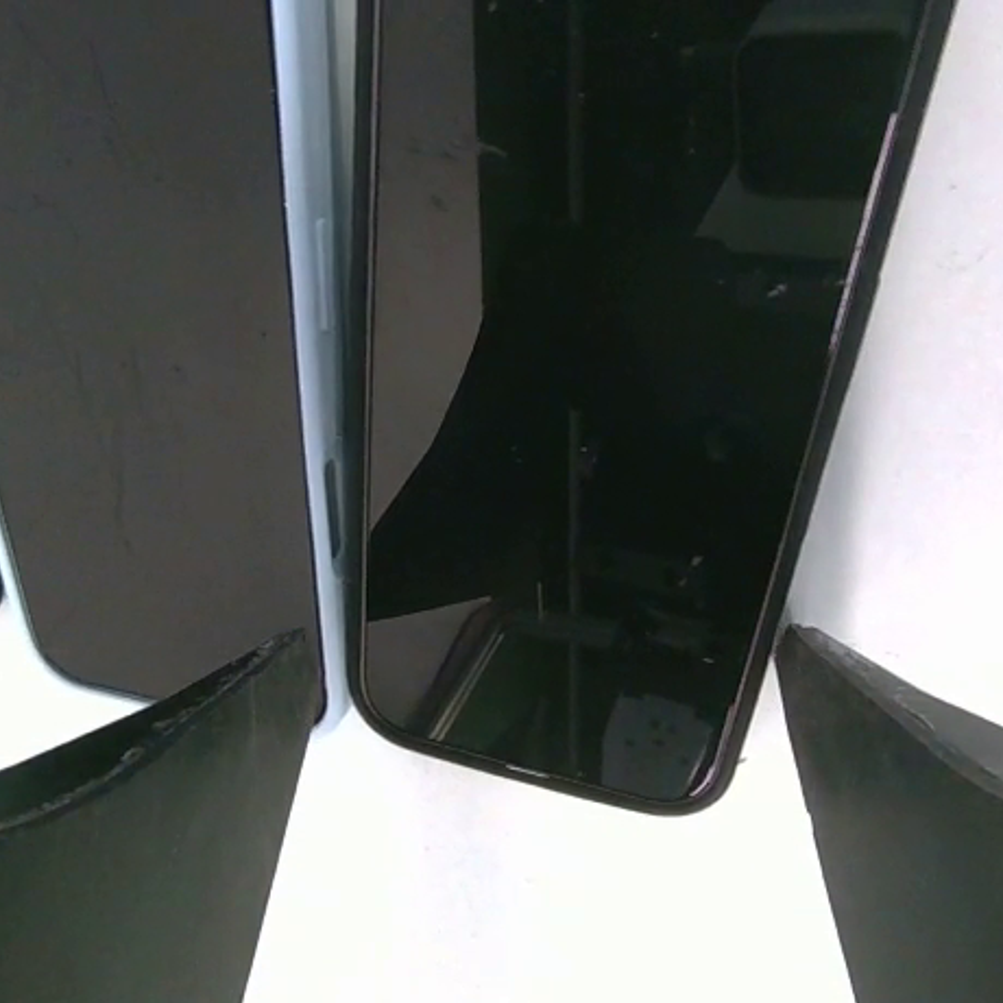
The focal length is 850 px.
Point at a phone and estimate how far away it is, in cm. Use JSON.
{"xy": [629, 201], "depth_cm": 11.8}
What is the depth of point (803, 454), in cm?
12.9
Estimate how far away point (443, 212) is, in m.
0.124
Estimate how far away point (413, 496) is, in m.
0.145
